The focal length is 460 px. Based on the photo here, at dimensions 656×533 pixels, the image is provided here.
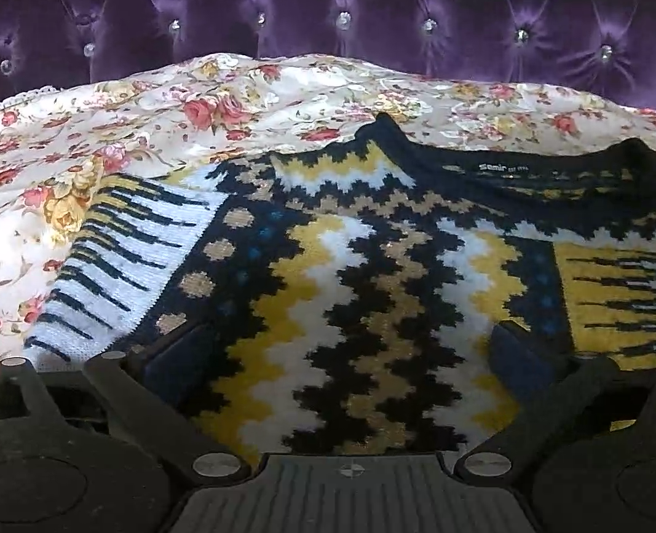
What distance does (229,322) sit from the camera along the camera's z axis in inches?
5.54

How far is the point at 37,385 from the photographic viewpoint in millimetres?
78

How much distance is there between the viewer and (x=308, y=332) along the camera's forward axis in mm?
139

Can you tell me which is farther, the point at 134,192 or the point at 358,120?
the point at 358,120

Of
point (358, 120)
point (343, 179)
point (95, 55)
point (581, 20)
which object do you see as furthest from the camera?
point (95, 55)

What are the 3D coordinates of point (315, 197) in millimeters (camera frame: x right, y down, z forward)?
(-6, -31, 203)

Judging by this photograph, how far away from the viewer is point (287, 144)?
0.26 meters

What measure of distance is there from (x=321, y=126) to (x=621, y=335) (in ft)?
0.71

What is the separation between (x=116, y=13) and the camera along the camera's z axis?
1.322ft

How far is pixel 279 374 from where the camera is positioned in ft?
0.42

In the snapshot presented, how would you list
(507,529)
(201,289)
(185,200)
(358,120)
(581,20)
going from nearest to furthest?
(507,529) → (201,289) → (185,200) → (358,120) → (581,20)

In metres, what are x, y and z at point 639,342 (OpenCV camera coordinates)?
(0.103, 0.028, 0.127)

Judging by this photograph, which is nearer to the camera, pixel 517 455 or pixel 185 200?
pixel 517 455

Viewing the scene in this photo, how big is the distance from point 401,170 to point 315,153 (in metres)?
0.05

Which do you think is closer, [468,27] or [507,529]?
[507,529]

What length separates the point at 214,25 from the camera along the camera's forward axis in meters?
0.42

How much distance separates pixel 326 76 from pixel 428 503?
1.140 ft

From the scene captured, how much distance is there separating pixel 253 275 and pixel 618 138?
0.30m

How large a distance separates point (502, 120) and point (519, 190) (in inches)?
4.03

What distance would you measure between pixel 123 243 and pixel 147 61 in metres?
0.36

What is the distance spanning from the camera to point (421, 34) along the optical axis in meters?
0.41

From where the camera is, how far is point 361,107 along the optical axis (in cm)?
30.6

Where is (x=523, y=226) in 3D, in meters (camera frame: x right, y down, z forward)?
(0.084, -0.016, 0.186)
